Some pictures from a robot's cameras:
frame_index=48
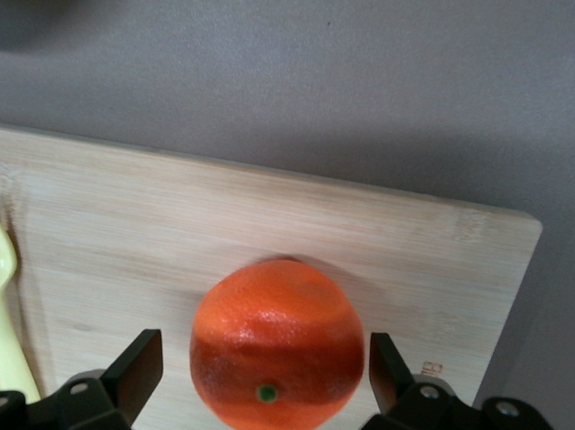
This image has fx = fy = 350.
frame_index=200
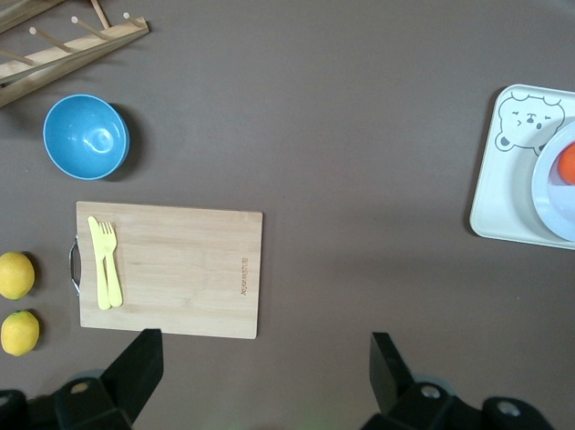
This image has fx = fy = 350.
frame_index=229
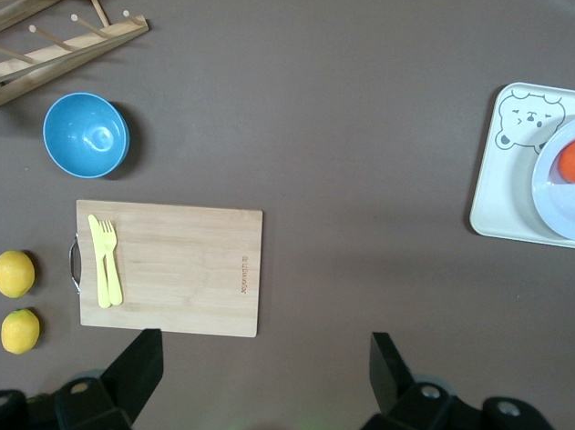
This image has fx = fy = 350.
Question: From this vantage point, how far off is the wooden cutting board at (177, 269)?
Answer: 0.638 m

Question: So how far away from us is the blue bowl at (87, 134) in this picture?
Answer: 0.599 m

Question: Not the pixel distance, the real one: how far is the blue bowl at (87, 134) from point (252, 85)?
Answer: 0.293 m

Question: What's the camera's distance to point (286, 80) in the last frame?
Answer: 0.601 m

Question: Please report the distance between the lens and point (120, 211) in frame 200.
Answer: 0.623 m

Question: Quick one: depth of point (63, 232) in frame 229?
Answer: 0.643 m

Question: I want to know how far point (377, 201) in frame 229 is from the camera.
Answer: 0.630 m

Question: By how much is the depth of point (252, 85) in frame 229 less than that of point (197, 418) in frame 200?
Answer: 0.092 m

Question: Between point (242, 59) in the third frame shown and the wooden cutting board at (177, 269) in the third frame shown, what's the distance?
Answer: 0.386 m

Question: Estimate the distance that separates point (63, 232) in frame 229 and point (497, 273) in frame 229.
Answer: 0.804 m

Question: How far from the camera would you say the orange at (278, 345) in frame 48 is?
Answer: 0.128 m

